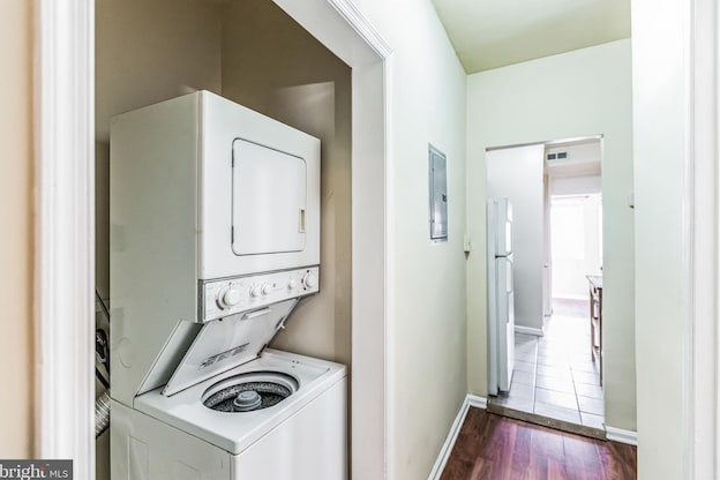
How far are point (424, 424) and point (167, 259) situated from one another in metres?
1.52

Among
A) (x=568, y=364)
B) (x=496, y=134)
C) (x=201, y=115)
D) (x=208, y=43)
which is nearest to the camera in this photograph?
(x=201, y=115)

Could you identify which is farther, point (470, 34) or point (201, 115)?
point (470, 34)

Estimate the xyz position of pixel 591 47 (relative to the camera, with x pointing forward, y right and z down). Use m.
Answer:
(2.31, 1.64, -1.36)

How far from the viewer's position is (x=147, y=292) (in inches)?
47.0

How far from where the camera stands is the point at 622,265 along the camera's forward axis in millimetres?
2249

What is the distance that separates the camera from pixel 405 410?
60.7 inches

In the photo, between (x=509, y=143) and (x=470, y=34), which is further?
(x=509, y=143)

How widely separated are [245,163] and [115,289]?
730mm

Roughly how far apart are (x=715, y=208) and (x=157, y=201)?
150 cm

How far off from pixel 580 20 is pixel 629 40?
482 millimetres

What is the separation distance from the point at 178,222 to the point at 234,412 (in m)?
0.71

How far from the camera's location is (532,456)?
2.12 m

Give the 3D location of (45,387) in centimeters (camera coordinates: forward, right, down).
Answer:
(40, -38, 18)

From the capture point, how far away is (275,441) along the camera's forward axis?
1100mm

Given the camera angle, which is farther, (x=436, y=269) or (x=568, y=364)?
(x=568, y=364)

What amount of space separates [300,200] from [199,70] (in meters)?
1.06

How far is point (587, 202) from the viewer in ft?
23.4

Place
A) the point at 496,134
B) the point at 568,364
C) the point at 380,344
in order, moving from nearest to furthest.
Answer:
1. the point at 380,344
2. the point at 496,134
3. the point at 568,364

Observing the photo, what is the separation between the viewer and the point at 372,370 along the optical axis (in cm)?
137

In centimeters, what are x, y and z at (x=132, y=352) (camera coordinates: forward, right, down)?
(125, -86, 43)

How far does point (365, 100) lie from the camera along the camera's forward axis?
137cm

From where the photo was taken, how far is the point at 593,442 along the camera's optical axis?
2.25m
